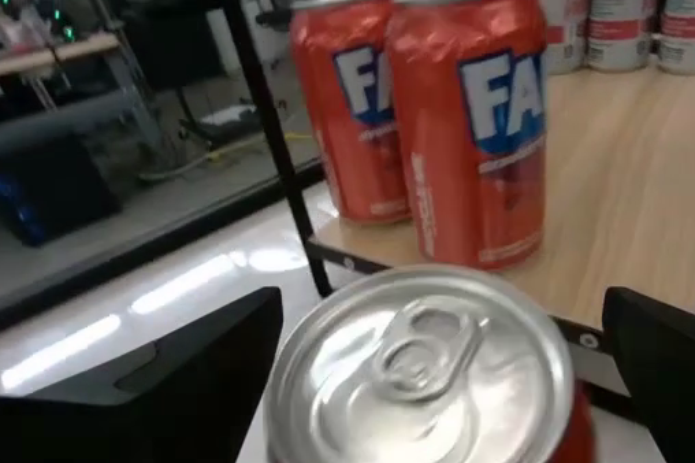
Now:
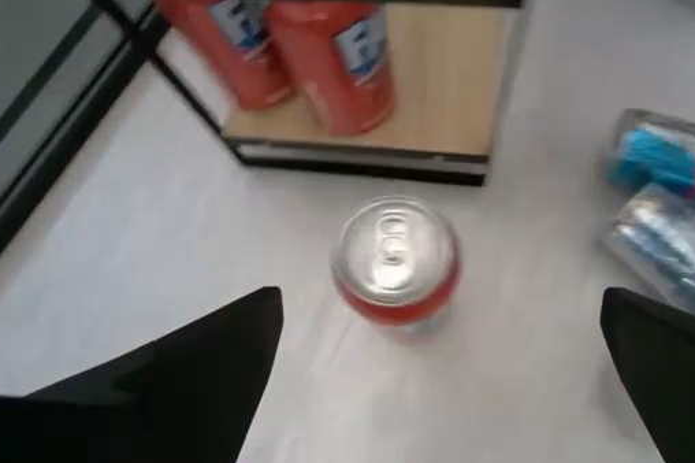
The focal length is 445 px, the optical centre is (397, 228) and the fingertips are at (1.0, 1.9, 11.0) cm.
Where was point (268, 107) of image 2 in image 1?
[374, 221]
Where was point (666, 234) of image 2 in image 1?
out of view
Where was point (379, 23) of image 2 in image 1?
[534, 86]
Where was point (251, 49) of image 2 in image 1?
[371, 128]
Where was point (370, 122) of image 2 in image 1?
[495, 253]
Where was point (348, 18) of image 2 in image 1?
[486, 42]
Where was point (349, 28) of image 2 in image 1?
[487, 59]
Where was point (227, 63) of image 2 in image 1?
[340, 144]
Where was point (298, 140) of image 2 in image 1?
[388, 262]
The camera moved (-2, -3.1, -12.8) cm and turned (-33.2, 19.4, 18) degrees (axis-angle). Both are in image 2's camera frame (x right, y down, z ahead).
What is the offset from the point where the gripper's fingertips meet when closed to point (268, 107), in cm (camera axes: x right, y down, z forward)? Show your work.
Same point in image 1: (374, 221)
Lens distortion: small
With the camera's turn undone = (374, 221) rotated by (33.2, -19.4, -18) degrees = (138, -46)
Parallax in y = -46 - 107 = -153 px
Pixels from centre = -46 - 228 = -274 px
Depth = (focal length * move down - pixels from centre * move ahead) / parallax = (445 * (-3.1) - (-274) * (-12.8)) / (-153) = (-1379.5 - 3507.2) / (-153) = -4886.7 / (-153) = 31.9 cm
Right of the camera = (x - centre x) * depth / focal length = (268 - 397) * 31.9 / 445 = -9.2 cm
Down from the camera = (y - centre y) * depth / focal length = (107 - 228) * 31.9 / 445 = -8.7 cm
From the fingertips = (right, down, depth) - fingertips = (-9.2, -8.7, 31.9) - (1.0, 1.9, 11.0) = (-10.2, -10.6, 20.9) cm
Between the fingers? no
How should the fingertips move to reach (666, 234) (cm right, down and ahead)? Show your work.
Same point in image 1: out of view, so can't triangulate
Depth ~ 27.0 cm
Right of the camera ~ 16.5 cm
Down from the camera ~ 0.4 cm
From the fingertips = (right, down, depth) - fingertips = (16.5, 0.4, 27.0) - (1.0, 1.9, 11.0) = (15.5, -1.5, 16.0) cm
Between the fingers? no
